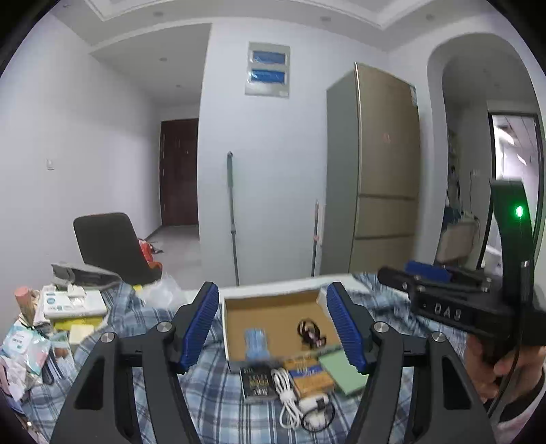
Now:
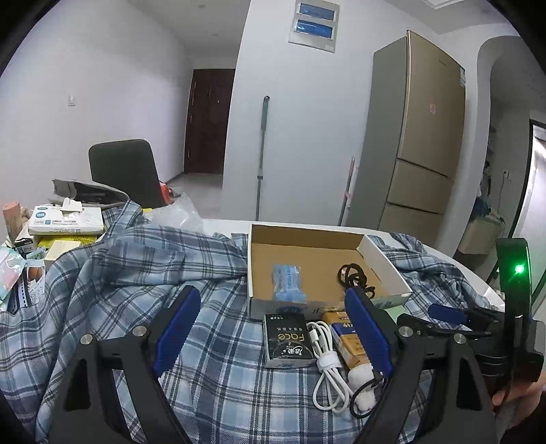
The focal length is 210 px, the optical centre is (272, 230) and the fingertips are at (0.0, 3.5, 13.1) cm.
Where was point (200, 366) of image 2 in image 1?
[201, 407]
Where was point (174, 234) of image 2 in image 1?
[166, 315]
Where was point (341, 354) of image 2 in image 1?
[296, 390]
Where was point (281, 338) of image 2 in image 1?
[252, 385]
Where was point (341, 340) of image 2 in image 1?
[294, 382]
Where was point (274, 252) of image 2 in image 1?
[246, 317]
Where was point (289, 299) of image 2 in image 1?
[256, 356]
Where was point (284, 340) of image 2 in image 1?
[254, 386]
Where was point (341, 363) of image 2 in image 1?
[295, 397]
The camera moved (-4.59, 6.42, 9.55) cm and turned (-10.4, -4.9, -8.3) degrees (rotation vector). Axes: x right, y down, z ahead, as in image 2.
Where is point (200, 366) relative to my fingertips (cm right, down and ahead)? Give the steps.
Same point in image 1: (201, 407)
Lens distortion: too large to triangulate
Depth by eye: about 16.2 cm
Right of the camera: about -6.9 cm
Down from the camera: about 13.0 cm
Offset = (right, down, depth) - fingertips = (-6.9, 13.0, 16.2) - (0.0, 3.5, 13.1) = (-6.9, 9.5, 3.1) cm
Between the fingers? no
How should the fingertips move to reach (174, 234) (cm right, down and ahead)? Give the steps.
Same point in image 1: (166, 315)
Lens distortion: too large to triangulate
Depth by eye: about 29.9 cm
Right of the camera: about -15.1 cm
Down from the camera: about 0.6 cm
Offset = (right, down, depth) - fingertips = (-15.1, 0.6, 29.9) - (0.0, 3.5, 13.1) = (-15.1, -2.9, 16.8) cm
Between the fingers? no
